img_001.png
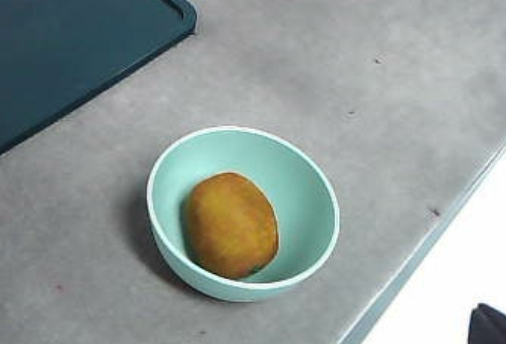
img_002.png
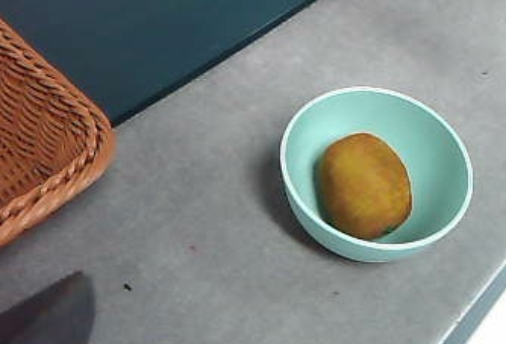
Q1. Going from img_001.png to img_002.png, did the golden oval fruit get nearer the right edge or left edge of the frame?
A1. right edge

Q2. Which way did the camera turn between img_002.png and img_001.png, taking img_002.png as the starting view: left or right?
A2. right

